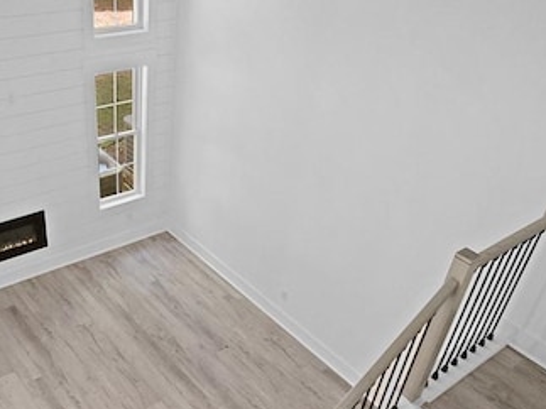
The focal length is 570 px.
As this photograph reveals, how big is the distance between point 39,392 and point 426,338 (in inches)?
125

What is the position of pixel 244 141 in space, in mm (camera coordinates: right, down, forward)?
(-283, -582, 5392)

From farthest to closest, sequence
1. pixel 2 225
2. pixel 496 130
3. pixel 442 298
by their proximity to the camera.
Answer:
1. pixel 2 225
2. pixel 496 130
3. pixel 442 298

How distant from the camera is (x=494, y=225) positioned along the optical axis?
151 inches

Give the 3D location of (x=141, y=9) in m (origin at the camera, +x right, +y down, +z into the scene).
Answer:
(-1.28, -1.87, 5.55)

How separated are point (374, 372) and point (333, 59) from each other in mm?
2596

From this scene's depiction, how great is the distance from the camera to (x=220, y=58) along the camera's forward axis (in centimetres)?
542

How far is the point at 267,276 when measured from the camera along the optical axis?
555 centimetres

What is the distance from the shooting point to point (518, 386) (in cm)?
357

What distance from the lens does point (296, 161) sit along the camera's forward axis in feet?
16.3

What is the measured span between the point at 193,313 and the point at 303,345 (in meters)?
1.12

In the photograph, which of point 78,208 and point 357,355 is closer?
point 357,355

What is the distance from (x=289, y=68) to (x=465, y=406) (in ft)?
9.39

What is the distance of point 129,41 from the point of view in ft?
17.8

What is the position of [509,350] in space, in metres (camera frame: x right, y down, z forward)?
(1.51, 0.96, 3.84)

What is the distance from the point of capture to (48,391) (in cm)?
446

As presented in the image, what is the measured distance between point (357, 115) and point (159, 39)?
7.85ft

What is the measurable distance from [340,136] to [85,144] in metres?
2.55

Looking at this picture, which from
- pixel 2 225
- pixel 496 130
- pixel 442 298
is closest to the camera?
pixel 442 298

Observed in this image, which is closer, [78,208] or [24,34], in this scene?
[24,34]

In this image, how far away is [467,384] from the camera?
350 cm

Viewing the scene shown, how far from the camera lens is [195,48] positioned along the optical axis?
5.68 metres

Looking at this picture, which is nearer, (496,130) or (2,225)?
(496,130)
